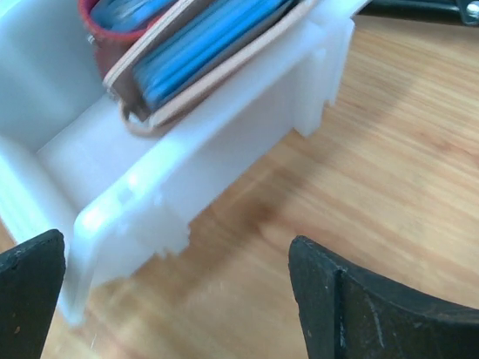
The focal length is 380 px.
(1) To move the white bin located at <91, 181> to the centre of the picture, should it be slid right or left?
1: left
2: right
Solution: 2
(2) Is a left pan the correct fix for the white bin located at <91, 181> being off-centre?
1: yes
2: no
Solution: 1
